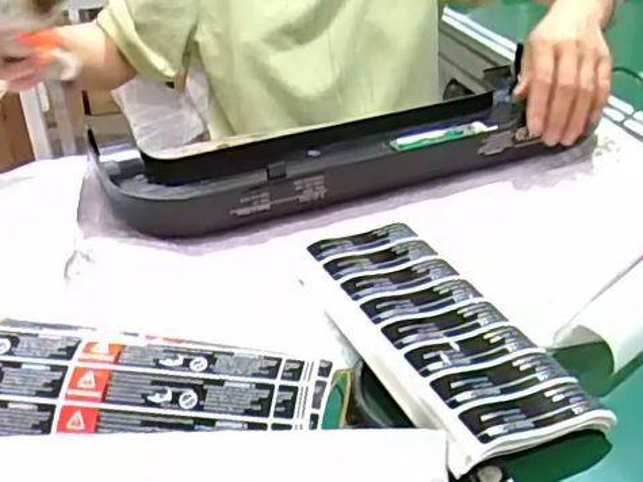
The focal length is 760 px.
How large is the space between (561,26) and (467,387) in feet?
1.354

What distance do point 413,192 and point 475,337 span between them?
226 mm

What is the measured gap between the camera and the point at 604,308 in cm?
49.2

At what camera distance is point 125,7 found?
93.8 cm

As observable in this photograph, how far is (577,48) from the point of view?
2.184ft

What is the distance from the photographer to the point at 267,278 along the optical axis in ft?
1.809

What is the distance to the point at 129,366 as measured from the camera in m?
0.440

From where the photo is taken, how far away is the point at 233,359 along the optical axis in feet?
1.453

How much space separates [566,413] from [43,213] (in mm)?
456

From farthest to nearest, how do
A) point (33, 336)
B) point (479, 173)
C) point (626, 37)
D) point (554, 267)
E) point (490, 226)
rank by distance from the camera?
1. point (626, 37)
2. point (479, 173)
3. point (490, 226)
4. point (554, 267)
5. point (33, 336)

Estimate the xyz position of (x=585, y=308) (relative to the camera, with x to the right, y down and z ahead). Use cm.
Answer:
(17.0, 4.3, 49.5)

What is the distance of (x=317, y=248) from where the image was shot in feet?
1.798

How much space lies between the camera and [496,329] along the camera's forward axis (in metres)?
0.464

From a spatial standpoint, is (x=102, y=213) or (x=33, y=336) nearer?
(x=33, y=336)

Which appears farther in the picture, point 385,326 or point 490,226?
point 490,226

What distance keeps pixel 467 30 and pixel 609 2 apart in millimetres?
346

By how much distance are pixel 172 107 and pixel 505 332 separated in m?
2.045

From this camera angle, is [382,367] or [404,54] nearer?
[382,367]

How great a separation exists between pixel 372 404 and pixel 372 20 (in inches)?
23.37

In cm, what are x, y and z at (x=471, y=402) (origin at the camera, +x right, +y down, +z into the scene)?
(7.9, 8.5, 40.4)

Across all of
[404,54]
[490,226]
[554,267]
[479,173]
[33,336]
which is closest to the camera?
[33,336]

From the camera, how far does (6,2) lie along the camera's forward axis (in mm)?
539

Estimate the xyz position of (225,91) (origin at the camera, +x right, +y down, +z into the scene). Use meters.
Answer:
(-0.127, -0.197, 1.006)
